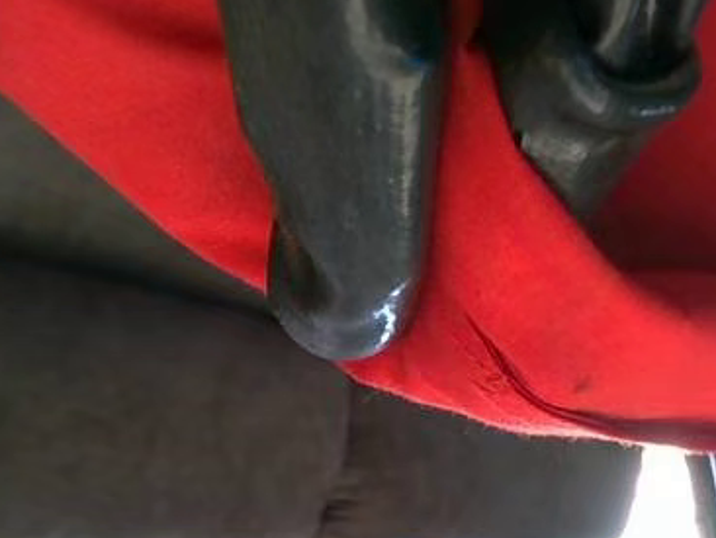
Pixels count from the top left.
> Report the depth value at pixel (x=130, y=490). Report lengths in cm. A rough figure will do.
58
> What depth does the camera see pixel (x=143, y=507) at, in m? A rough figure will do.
0.59
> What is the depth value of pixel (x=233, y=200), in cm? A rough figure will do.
10
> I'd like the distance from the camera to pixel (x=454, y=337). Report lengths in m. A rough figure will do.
0.08
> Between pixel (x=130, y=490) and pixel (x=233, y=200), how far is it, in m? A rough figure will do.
0.53
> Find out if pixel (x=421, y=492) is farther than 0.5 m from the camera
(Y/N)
Y
